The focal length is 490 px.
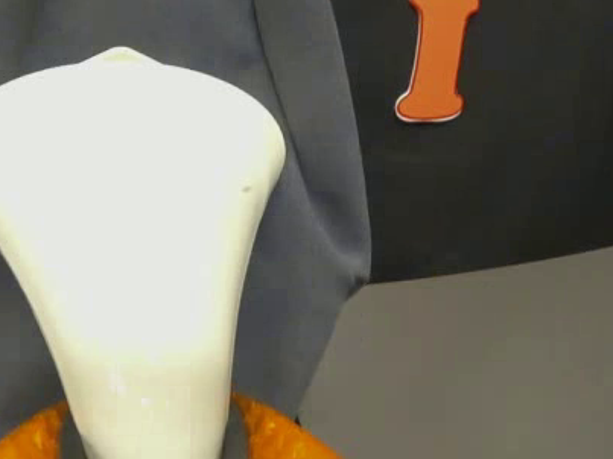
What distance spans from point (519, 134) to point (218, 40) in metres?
1.08

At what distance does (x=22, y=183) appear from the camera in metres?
0.10

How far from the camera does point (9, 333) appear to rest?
172 mm

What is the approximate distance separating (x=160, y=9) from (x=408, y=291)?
16.56 inches

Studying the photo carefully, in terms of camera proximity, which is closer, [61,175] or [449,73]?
[61,175]

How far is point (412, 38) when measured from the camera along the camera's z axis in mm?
873

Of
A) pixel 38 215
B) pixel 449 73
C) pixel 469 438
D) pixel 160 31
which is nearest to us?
pixel 38 215

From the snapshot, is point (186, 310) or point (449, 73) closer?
point (186, 310)

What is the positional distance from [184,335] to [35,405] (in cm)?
13.9

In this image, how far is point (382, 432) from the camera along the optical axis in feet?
1.12

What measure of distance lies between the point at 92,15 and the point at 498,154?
109.4cm

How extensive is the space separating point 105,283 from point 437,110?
3.206 feet

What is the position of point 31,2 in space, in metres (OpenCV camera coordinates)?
(-0.083, -0.083, 0.121)

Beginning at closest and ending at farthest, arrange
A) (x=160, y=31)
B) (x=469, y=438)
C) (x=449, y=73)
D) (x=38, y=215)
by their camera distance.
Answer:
1. (x=38, y=215)
2. (x=160, y=31)
3. (x=469, y=438)
4. (x=449, y=73)

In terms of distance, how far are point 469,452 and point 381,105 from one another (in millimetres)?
768

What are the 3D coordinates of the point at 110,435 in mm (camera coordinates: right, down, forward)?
(-45, 61, 107)

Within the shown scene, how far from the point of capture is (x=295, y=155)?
0.19m

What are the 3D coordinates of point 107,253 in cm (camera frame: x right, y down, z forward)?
(-4.5, 0.7, 10.7)

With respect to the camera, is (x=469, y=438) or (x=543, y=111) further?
(x=543, y=111)

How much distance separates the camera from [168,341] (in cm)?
11.1

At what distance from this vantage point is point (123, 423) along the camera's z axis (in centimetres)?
10.7

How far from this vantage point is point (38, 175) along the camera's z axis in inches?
4.06

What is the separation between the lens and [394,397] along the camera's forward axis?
0.37m
